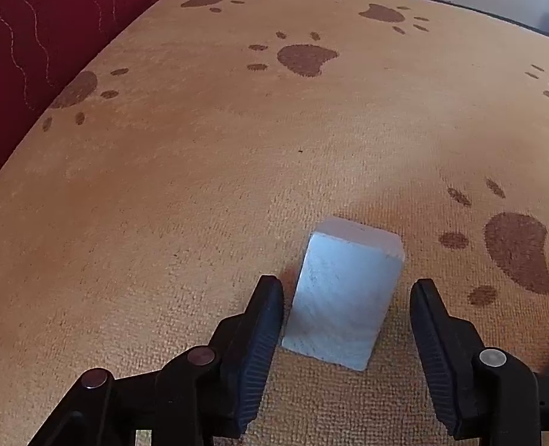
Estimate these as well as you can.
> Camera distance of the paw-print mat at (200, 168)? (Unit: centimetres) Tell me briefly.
From where the picture was taken, the paw-print mat at (200, 168) is about 16.6 cm away.
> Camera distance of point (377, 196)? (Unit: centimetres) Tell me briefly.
Point (377, 196) lies at roughly 15.6 cm from the camera.
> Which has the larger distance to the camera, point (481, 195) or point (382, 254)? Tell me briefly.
As for point (481, 195) and point (382, 254), the farther away is point (481, 195).
